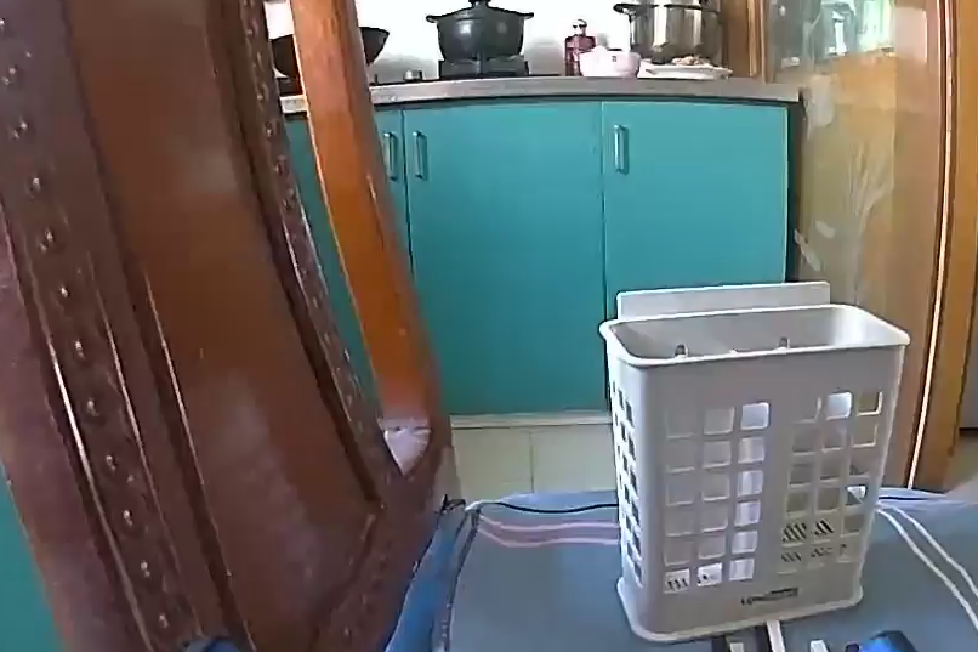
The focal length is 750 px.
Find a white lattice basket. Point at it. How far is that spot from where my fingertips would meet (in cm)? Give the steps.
Where the fingertips would meet: pixel (544, 626), depth ≈ 13.1 cm
White lattice basket: pixel (749, 397), depth ≈ 32.7 cm
Ahead = object depth − fingertip depth = 32.7 − 13.1 = 19.6 cm
Right of the fingertips ≈ 9.2 cm
Down from the fingertips ≈ -5.1 cm
Distance = √(ahead² + right² + down²) = √(19.6² + 9.2² + (-5.1)²) = 22.2 cm
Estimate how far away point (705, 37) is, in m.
1.75
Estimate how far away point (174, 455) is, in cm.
18.0
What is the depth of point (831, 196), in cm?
139.0
